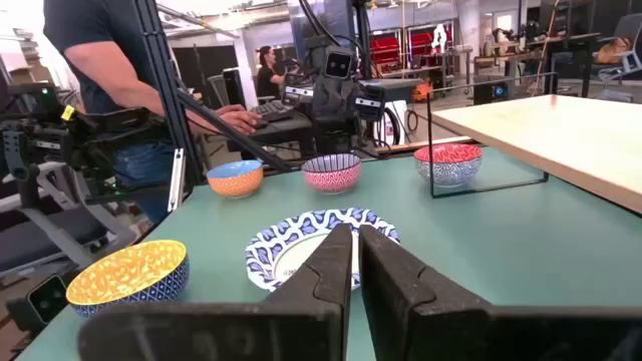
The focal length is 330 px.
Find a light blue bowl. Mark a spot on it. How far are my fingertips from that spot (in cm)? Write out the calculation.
Where the fingertips would meet: pixel (359, 239), depth ≈ 10.9 cm
Light blue bowl: pixel (248, 164), depth ≈ 75.8 cm
Ahead = object depth - fingertip depth = 75.8 - 10.9 = 64.9 cm
Right of the fingertips ≈ -19.5 cm
Down from the fingertips ≈ -6.1 cm
Straight-line distance = √(ahead² + right² + down²) = √(64.9² + (-19.5)² + (-6.1)²) = 68.0 cm
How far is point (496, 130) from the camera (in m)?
0.36
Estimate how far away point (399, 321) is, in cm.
6.2
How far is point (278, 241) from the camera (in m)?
0.46
